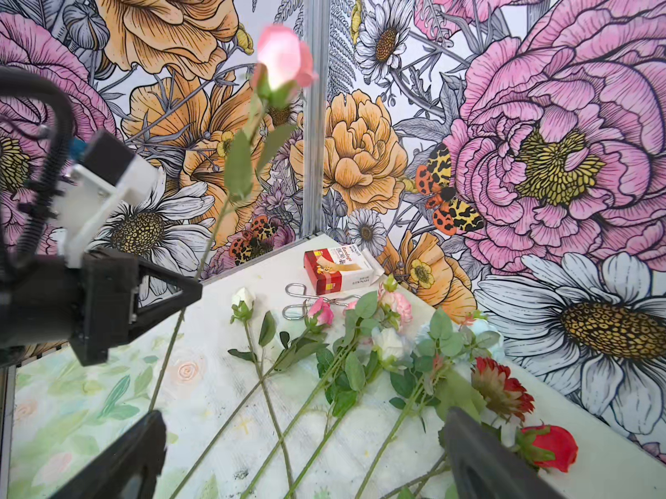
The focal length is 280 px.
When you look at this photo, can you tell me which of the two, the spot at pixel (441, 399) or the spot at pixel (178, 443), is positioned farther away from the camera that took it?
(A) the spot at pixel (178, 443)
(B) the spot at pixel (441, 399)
B
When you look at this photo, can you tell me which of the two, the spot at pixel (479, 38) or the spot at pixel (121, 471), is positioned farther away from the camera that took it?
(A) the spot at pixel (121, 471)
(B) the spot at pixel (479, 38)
B
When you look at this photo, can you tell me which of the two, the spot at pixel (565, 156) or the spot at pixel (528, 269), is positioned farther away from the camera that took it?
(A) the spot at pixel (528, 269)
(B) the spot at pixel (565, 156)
A
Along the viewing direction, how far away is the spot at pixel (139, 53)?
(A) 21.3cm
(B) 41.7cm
B
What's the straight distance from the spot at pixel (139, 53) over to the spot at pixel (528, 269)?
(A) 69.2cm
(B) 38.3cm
A
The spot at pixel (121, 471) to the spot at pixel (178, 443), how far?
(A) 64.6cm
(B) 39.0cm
B
